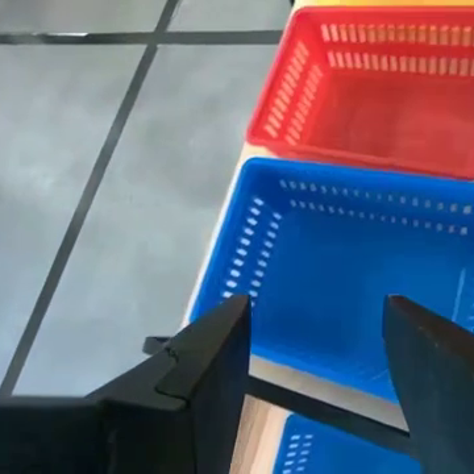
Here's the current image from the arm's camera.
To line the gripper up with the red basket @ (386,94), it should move 6.6 cm right and 5.0 cm up.
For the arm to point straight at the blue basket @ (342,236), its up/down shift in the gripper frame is 4.2 cm down.
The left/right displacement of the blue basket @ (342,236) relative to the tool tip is 2.8 cm right.
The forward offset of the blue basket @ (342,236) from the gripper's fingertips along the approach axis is 18.2 cm.
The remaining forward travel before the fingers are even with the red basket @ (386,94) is 25.1 cm.
